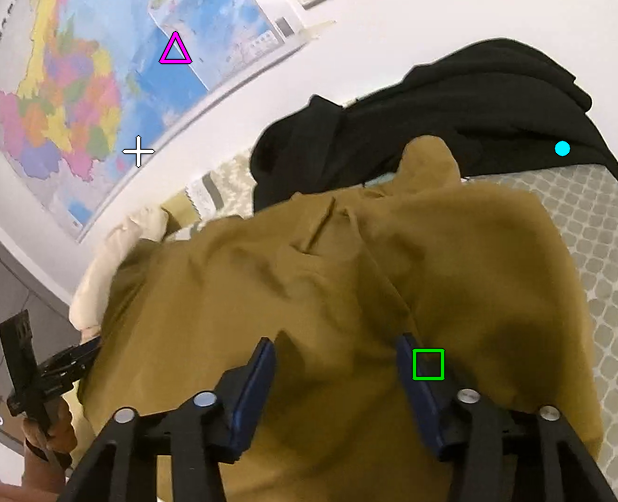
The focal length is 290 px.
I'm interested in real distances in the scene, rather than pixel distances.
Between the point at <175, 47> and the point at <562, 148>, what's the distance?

Taking depth into account, the point at <175, 47> and the point at <562, 148> are 53.2 centimeters apart.

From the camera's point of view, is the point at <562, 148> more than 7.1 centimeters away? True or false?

True.

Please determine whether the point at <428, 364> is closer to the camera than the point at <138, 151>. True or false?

True.

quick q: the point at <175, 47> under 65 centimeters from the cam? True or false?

True.

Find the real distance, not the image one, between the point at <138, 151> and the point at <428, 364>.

In the real scene, the point at <138, 151> and the point at <428, 364> are separated by 61.3 centimeters, point to point.

